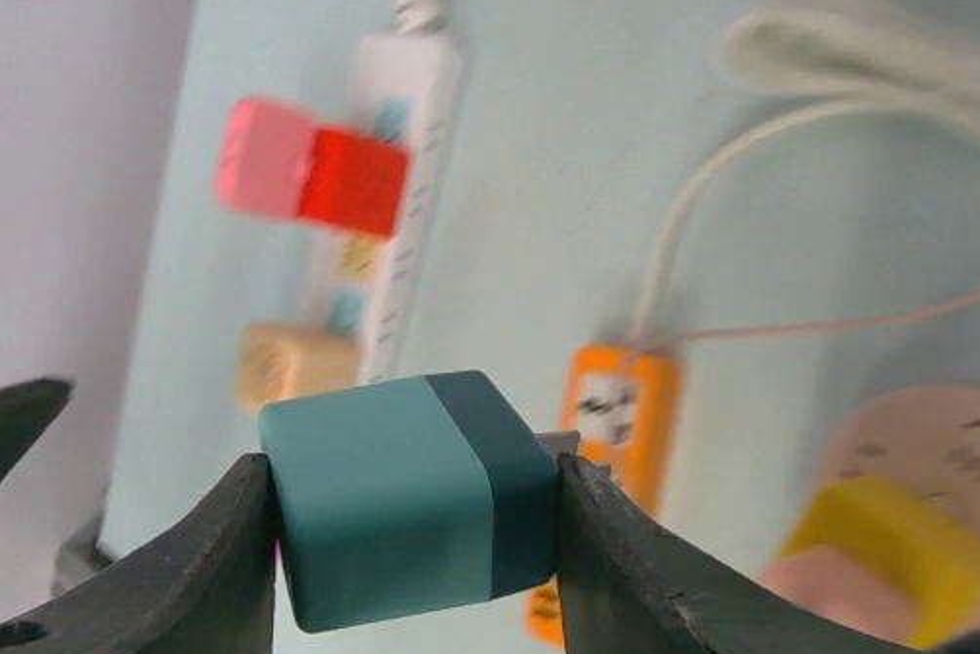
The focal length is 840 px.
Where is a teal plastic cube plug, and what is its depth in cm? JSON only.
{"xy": [410, 500], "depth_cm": 12.4}
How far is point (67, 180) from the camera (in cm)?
79.9
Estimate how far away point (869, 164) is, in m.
0.377
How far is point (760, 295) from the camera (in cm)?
40.8
